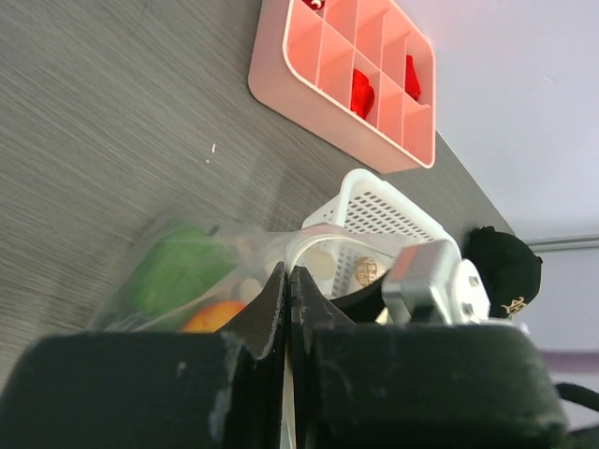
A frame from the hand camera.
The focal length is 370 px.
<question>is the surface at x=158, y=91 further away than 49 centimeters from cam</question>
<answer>No.</answer>
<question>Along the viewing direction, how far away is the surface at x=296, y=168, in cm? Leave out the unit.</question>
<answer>48.3</answer>
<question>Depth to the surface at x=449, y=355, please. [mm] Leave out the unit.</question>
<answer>33</answer>
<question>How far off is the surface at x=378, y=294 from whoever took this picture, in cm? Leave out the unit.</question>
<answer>22.2</answer>
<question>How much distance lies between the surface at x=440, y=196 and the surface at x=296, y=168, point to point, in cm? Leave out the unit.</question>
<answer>39.3</answer>
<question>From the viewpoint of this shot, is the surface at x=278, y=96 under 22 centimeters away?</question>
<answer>No.</answer>
